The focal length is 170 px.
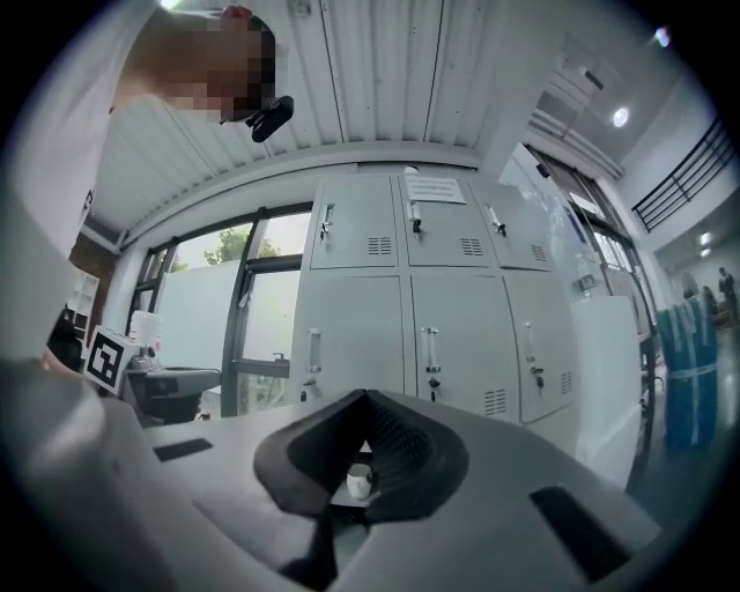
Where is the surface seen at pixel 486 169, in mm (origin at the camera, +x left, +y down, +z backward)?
(-1040, -1178, -1171)

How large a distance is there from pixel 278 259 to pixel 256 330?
585 millimetres

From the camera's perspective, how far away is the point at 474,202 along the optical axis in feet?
1.771

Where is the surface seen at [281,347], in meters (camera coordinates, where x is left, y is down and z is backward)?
(0.622, 0.328, -1.132)

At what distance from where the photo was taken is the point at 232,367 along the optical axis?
1.096 m

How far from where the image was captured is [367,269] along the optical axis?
476 millimetres

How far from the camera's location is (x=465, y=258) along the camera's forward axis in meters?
0.470

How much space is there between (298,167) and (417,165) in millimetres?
1040

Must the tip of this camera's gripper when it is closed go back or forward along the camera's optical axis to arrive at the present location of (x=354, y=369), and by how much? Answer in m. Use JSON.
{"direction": "forward", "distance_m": 0.291}

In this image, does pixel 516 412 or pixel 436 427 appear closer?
pixel 436 427

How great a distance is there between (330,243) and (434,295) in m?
0.340

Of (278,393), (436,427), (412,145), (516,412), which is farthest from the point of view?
(412,145)

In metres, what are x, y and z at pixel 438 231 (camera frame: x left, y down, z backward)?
(-0.215, -0.216, -0.503)

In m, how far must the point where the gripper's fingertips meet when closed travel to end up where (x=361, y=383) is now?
0.313

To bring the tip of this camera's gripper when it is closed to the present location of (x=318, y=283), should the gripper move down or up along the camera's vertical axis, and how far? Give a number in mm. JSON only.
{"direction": "up", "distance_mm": 100}

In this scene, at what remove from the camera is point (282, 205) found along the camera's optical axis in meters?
1.538

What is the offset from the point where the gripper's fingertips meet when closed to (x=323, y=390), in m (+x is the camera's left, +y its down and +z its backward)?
(0.105, 0.162, -0.279)

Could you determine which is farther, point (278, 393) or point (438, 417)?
point (278, 393)

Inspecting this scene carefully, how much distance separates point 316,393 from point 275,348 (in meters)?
0.931

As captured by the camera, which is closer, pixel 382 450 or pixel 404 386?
pixel 382 450

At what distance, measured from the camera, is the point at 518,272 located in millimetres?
446

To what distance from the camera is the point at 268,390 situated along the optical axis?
1068 millimetres

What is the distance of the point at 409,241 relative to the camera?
1.633 ft

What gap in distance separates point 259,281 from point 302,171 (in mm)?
1040

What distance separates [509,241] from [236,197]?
2.180 meters

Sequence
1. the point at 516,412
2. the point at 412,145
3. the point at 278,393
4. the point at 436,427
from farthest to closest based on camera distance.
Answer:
1. the point at 412,145
2. the point at 278,393
3. the point at 516,412
4. the point at 436,427

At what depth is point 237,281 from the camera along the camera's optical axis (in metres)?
1.260
